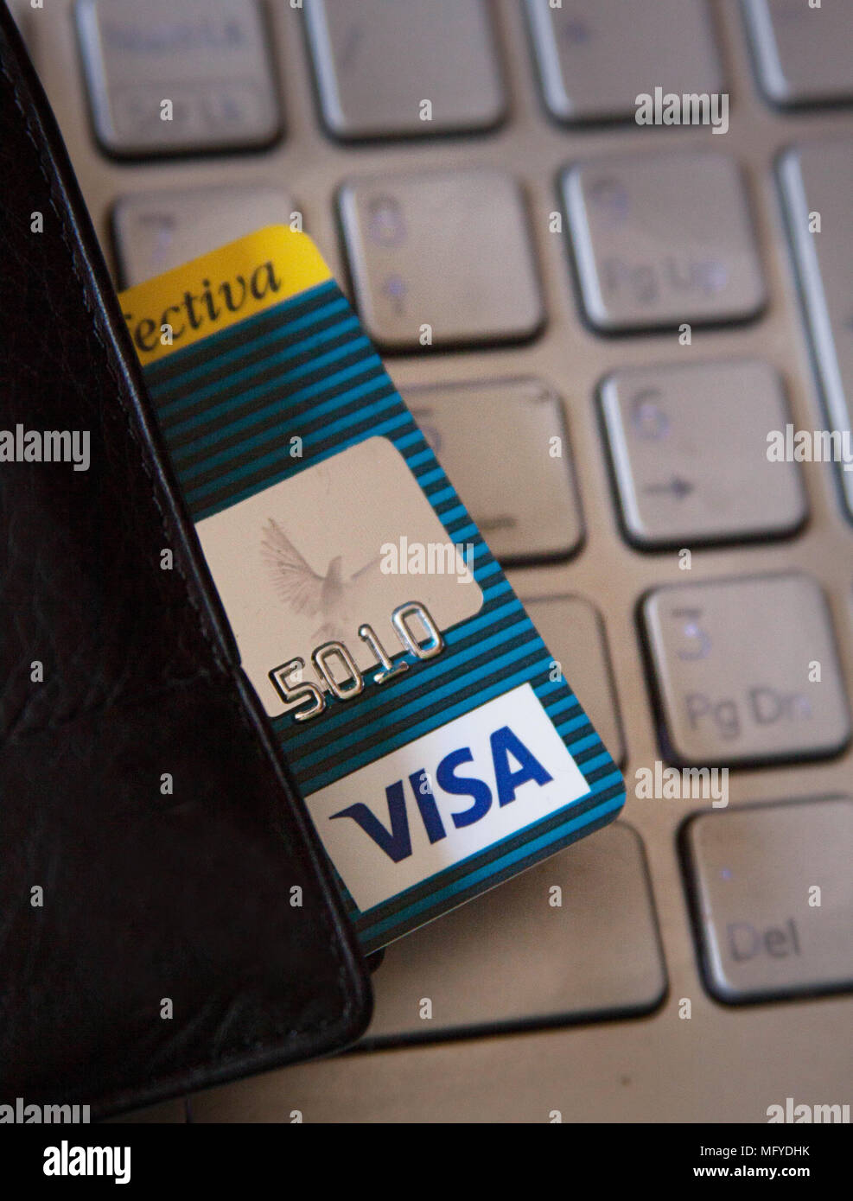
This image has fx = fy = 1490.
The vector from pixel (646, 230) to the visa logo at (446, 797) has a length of 2 inches.
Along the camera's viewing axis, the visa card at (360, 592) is 5 inches out.
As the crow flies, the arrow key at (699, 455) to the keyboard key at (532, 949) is 2 inches.
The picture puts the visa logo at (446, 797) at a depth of 5 inches.
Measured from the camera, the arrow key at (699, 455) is 5 inches away.
